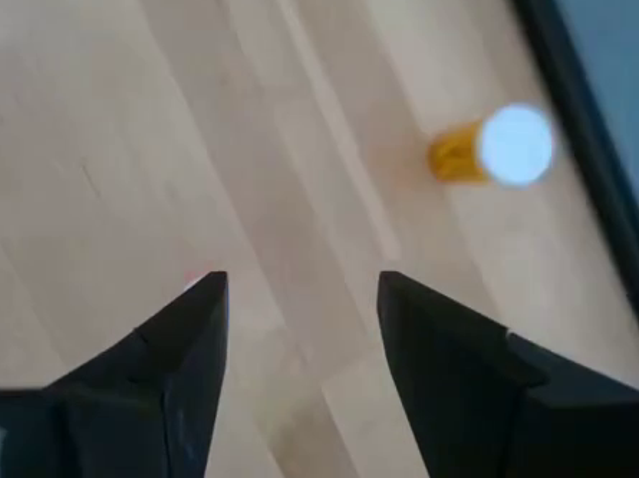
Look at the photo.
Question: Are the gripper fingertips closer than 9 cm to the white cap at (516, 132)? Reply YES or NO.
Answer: NO

